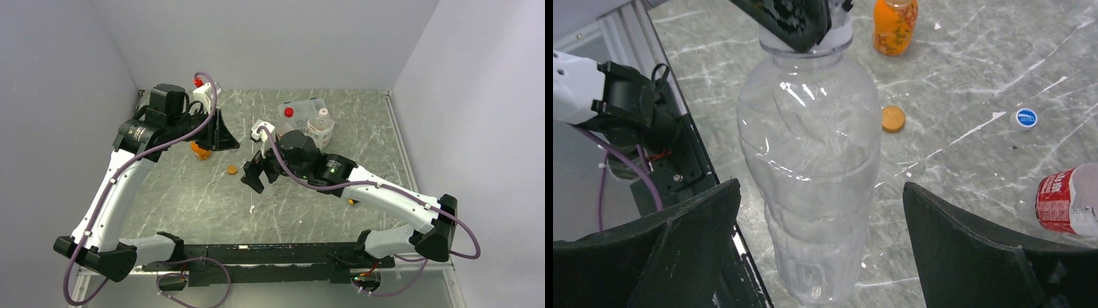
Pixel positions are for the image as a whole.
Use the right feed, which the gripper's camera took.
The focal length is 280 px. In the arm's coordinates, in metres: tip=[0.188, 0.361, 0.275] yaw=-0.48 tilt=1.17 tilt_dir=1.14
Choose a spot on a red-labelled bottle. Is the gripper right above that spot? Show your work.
Red-labelled bottle: at (1067, 202)
Going straight down, the gripper lands at: (819, 187)
Offset right in the picture ≈ 0.240 m
Offset up in the picture ≈ 0.010 m (measured parallel to the ground, though from here the point appears below the landing spot)
Picture right, in the arm's axes = (cos(yaw), sin(yaw)) = (cos(-0.48), sin(-0.48)) = (0.887, -0.462)
Picture up, in the arm's axes = (-sin(yaw), cos(yaw)) = (0.462, 0.887)
Move = offset right × picture right + offset up × picture up = 0.240 × (0.887, -0.462) + 0.010 × (0.462, 0.887) = (0.217, -0.102) m
Goal = tip + move = (0.188, 0.361) + (0.217, -0.102) = (0.405, 0.259) m
Distance to move = √(0.217² + (-0.102)²) = 0.240 m
Lined up (within 0.02 m)? 0.240 ≥ 0.02, so no
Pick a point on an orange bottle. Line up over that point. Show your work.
Orange bottle: at (894, 29)
Going straight down, the gripper lands at: (819, 187)
Offset right in the picture ≈ 0.074 m
Offset up in the picture ≈ 0.262 m
Picture right, in the arm's axes = (cos(yaw), sin(yaw)) = (cos(-0.48), sin(-0.48)) = (0.887, -0.462)
Picture up, in the arm's axes = (-sin(yaw), cos(yaw)) = (0.462, 0.887)
Move = offset right × picture right + offset up × picture up = 0.074 × (0.887, -0.462) + 0.262 × (0.462, 0.887) = (0.187, 0.198) m
Goal = tip + move = (0.188, 0.361) + (0.187, 0.198) = (0.375, 0.559) m
Distance to move = √(0.187² + 0.198²) = 0.272 m
Lined up before moving (within 0.02 m)? 0.272 ≥ 0.02, so no
